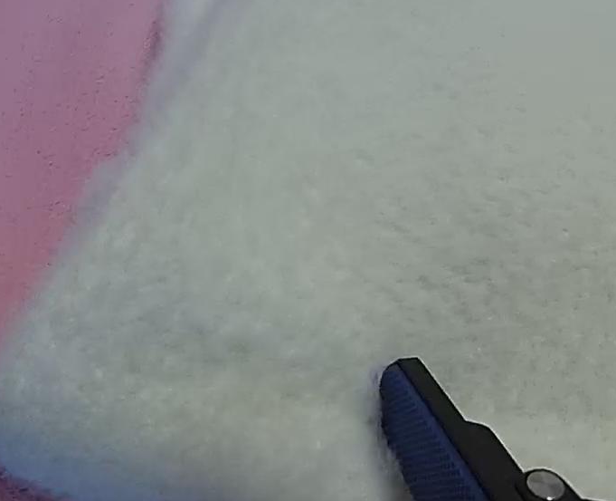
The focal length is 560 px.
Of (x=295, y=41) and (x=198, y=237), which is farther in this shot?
(x=295, y=41)

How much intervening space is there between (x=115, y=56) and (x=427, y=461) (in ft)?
0.445

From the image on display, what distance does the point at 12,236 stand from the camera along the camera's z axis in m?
0.118

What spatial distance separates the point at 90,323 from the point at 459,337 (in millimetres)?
80

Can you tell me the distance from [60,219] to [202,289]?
0.042 m

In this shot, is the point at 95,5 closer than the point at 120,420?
No

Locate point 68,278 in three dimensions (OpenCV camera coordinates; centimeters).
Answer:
(-4.8, 0.6, 10.5)

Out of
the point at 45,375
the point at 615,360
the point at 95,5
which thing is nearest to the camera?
the point at 45,375

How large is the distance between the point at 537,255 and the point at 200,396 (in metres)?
0.088

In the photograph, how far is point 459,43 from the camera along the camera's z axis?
0.152m

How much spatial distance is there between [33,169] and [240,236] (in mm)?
58

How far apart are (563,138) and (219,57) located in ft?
0.328

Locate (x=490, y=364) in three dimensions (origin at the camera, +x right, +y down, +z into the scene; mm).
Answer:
(43, 26, 123)

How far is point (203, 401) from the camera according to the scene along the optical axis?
4.10 inches

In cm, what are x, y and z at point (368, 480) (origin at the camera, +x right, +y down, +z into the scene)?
(1.4, 4.5, 10.4)

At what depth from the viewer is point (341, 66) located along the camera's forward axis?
13.9cm

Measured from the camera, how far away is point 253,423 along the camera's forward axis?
0.344ft

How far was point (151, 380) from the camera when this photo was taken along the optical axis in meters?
0.103

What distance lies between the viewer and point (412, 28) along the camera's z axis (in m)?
0.150

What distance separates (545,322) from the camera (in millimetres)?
129

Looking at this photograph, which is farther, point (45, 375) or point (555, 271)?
point (555, 271)

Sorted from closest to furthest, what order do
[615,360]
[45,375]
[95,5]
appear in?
[45,375] → [615,360] → [95,5]

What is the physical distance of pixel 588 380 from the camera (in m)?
0.126
